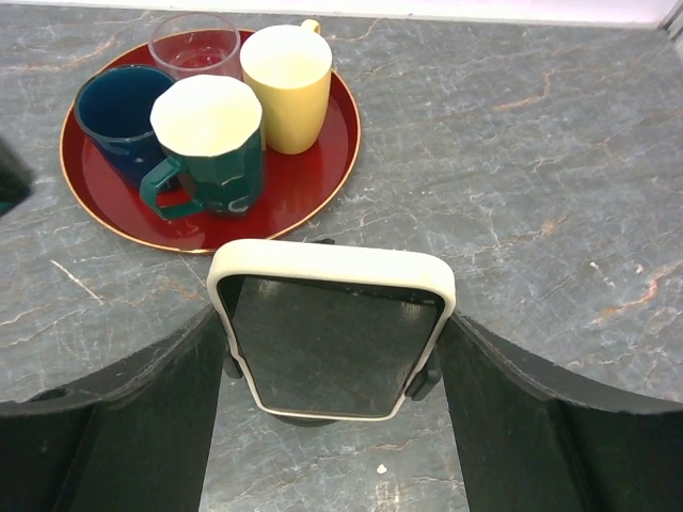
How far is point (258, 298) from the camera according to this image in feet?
0.419

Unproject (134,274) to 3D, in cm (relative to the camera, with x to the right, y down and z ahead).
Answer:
(-18.6, 1.6, 37.7)

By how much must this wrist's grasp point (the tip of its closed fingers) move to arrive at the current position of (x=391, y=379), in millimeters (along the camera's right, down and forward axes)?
(23, 29, 21)

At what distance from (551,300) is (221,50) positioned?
415 mm

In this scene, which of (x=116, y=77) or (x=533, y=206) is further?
(x=533, y=206)

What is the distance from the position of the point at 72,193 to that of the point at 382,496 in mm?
398

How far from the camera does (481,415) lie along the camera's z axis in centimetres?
10.2

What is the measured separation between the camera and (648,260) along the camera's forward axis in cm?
42.0

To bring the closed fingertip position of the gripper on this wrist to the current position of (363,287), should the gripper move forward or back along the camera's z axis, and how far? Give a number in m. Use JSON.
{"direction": "back", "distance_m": 0.029}

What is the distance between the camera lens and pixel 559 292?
397mm

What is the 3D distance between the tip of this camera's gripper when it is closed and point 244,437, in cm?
22.4

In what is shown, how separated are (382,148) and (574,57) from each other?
0.323 metres

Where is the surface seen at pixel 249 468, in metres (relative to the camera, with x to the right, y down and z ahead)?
(-0.069, 0.161, 0.314)

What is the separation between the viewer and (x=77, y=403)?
0.226ft

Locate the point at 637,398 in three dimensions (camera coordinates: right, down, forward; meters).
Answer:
(0.051, 0.024, 0.071)

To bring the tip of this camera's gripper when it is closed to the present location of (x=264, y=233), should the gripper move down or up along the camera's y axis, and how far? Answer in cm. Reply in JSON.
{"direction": "up", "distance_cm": 4.4}

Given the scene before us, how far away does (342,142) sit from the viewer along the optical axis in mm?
456

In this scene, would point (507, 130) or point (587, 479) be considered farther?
point (507, 130)

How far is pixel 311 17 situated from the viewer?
1.829 ft

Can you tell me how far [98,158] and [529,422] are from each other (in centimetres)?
47.0

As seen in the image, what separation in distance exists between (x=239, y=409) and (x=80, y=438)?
0.951 feet

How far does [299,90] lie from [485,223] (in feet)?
0.738

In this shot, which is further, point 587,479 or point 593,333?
point 593,333

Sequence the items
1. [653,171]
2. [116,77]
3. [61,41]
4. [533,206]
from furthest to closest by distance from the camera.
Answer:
1. [61,41]
2. [653,171]
3. [533,206]
4. [116,77]

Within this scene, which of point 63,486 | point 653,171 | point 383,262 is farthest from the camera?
point 653,171

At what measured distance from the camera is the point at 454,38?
21.89 inches

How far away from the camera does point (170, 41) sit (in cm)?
41.3
